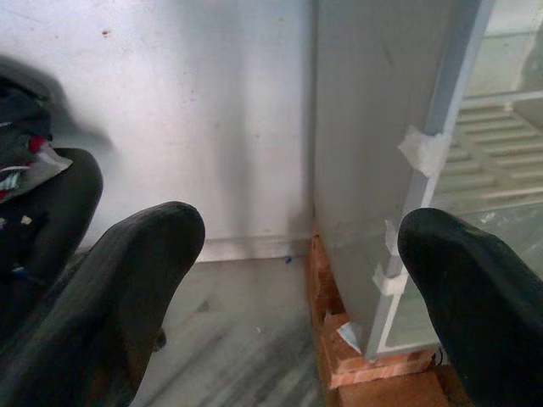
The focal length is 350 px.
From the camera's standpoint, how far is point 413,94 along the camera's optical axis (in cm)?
30.3

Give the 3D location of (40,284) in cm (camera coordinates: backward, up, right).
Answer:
(-50.2, -11.8, -34.0)

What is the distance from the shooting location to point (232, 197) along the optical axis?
0.911 meters

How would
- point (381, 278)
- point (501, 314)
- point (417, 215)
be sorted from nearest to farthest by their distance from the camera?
point (501, 314)
point (417, 215)
point (381, 278)

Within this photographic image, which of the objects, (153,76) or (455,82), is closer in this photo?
(455,82)

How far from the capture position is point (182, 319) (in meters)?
0.914

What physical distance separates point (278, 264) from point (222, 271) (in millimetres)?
164

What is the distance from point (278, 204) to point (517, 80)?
576 millimetres

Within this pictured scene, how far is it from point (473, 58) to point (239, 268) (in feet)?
2.802

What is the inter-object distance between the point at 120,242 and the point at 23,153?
26.14 inches

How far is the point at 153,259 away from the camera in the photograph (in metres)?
0.077

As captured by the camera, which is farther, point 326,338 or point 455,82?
point 326,338

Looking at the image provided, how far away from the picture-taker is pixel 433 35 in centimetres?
26.4

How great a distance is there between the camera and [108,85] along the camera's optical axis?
2.338ft

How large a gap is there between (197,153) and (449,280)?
31.13 inches

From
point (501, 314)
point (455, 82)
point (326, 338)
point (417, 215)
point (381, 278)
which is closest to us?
point (501, 314)

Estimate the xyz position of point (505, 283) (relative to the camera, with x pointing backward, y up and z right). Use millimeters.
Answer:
(-64, -15, 43)

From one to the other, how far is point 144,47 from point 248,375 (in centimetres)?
74.3

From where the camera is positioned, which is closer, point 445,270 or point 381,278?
point 445,270

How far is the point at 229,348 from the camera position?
853mm

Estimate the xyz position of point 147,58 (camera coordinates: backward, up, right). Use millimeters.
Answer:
(-681, 287, -250)

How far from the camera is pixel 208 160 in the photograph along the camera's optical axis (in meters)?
0.839

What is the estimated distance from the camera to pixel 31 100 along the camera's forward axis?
0.621 meters
